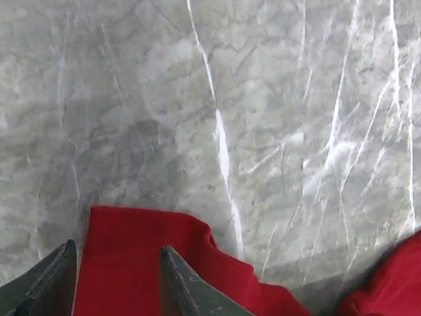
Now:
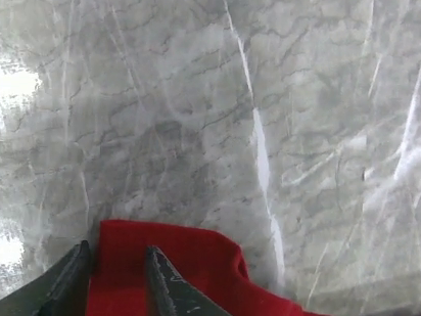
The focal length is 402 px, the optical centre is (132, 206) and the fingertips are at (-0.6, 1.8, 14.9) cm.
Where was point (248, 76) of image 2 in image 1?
[211, 82]
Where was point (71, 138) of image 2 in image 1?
[64, 134]
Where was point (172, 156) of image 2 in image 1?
[150, 150]
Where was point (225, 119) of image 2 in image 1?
[193, 118]
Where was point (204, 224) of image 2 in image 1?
[178, 208]
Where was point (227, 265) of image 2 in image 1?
[197, 243]
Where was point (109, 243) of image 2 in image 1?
[97, 227]
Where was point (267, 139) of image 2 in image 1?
[227, 135]
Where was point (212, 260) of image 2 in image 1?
[187, 240]
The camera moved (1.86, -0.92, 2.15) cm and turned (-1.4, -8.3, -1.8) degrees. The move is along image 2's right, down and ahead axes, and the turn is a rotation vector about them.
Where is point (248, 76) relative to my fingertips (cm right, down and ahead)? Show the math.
In image 1: (211, 82)
Lens distortion: small
Without the rotation = (211, 82) rotated by (1.4, 8.3, 1.8) degrees = (279, 69)
Disparity in x = 279 − 248 = 31 px
Pixels from centre = 279 − 132 = 147 px
Depth = (focal length × move right − pixels from centre × move ahead) / disparity = (402 × 1.86 − 147 × 2.15) / 31 = (747.72 − 316.05) / 31 = 431.67 / 31 = 13.9 cm
Right of the camera = (x − centre x) × depth / focal length = (248 − 132) × 13.9 / 402 = 4.0 cm
Down from the camera = (y − centre y) × depth / focal length = (76 − 206) × 13.9 / 402 = -4.5 cm
Offset = (right, down, depth) − fingertips = (4.0, -4.5, 13.9) − (-0.6, 1.8, 14.9) = (4.6, -6.3, -1.0) cm
Would the fingertips close on that exact spot? no
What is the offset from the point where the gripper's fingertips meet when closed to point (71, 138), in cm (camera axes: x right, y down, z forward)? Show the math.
In image 1: (64, 134)
Lens distortion: small
Without the rotation = (64, 134) rotated by (1.4, 8.3, 1.8) degrees = (125, 124)
Disparity in x = 125 − 71 = 54 px
Pixels from centre = 125 − 132 = -7 px
Depth = (focal length × move right − pixels from centre × move ahead) / disparity = (402 × 1.86 − (-7) × 2.15) / 54 = (747.72 − (-15.05)) / 54 = 762.77 / 54 = 14.1 cm
Right of the camera = (x − centre x) × depth / focal length = (71 − 132) × 14.1 / 402 = -2.1 cm
Down from the camera = (y − centre y) × depth / focal length = (138 − 206) × 14.1 / 402 = -2.4 cm
Offset = (right, down, depth) − fingertips = (-2.1, -2.4, 14.1) − (-0.6, 1.8, 14.9) = (-1.5, -4.2, -0.8) cm
Would the fingertips close on that exact spot? no
